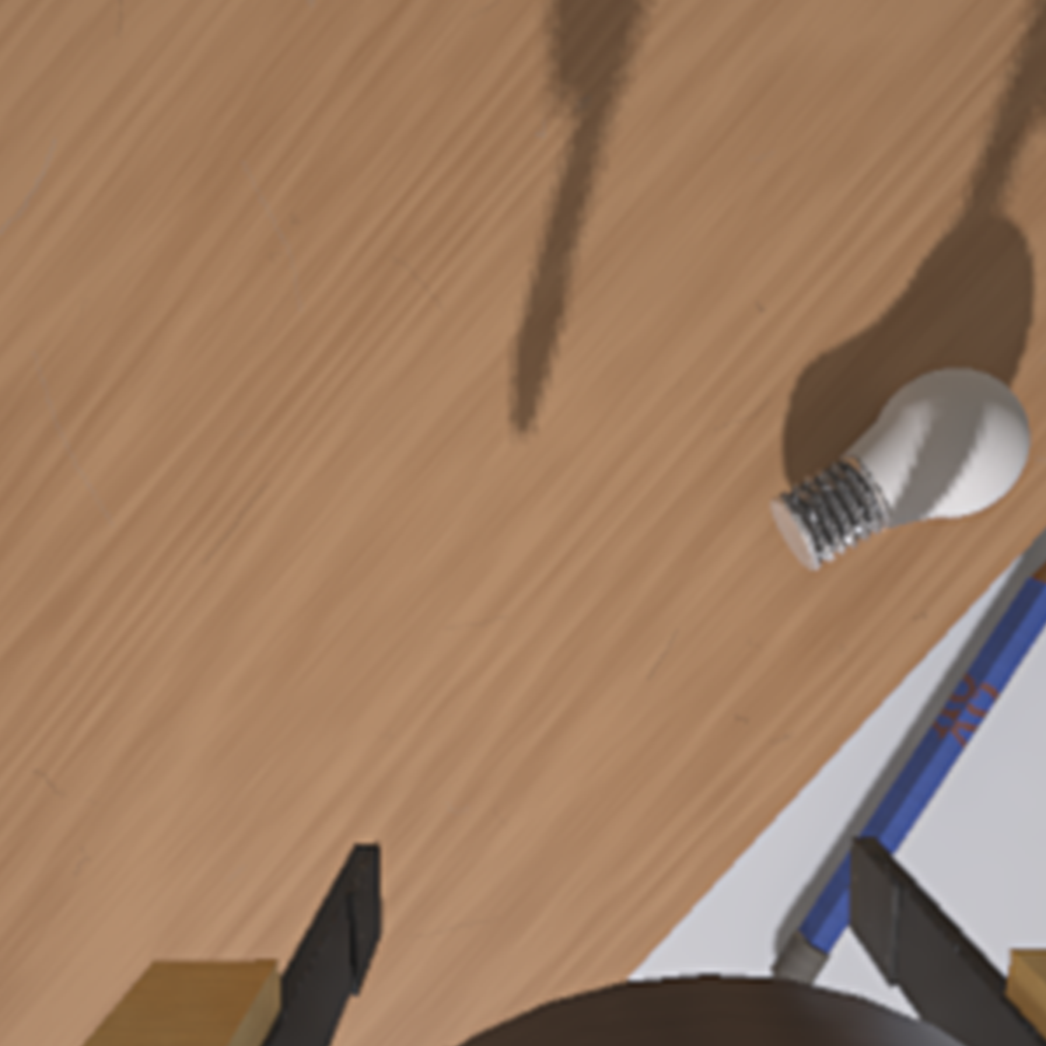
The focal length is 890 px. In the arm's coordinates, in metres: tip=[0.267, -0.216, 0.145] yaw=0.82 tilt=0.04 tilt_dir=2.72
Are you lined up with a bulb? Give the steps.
Bulb: at (911, 467)
Where the gripper would land: (602, 783)
Gap right in the picture ≈ 0.056 m
Gap up in the picture ≈ 0.067 m
Picture right, in the arm's axes = (cos(yaw), sin(yaw)) = (cos(0.82), sin(0.82)) = (0.682, 0.731)
Picture up, in the arm's axes = (-sin(yaw), cos(yaw)) = (-0.731, 0.682)
Move = gap right * picture right + gap up * picture up = 0.056 * (0.682, 0.731) + 0.067 * (-0.731, 0.682) = (-0.011, 0.087) m
Goal = tip + move = (0.267, -0.216) + (-0.011, 0.087) = (0.256, -0.129) m
Length of the move = sqrt((-0.011)^2 + 0.087^2) = 0.088 m
Lined up (within 0.02 m)? 0.088 >= 0.02, so no
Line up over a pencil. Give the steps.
Pencil: at (939, 750)
Where the gripper would land: (602, 783)
Gap right in the picture ≈ 0.070 m
Gap up in the picture ≈ 0.010 m
Picture right, in the arm's axes = (cos(yaw), sin(yaw)) = (cos(0.82), sin(0.82)) = (0.682, 0.731)
Picture up, in the arm's axes = (-sin(yaw), cos(yaw)) = (-0.731, 0.682)
Move = gap right * picture right + gap up * picture up = 0.070 * (0.682, 0.731) + 0.010 * (-0.731, 0.682) = (0.040, 0.058) m
Goal = tip + move = (0.267, -0.216) + (0.040, 0.058) = (0.307, -0.158) m
Length of the move = sqrt(0.040^2 + 0.058^2) = 0.070 m
Lined up already (within 0.02 m)? 0.070 >= 0.02, so no
